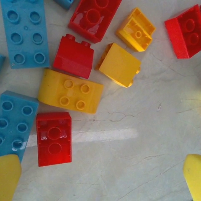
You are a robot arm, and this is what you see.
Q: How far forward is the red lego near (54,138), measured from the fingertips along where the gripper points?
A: 2.2 inches
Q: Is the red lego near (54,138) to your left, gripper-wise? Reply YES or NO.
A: YES
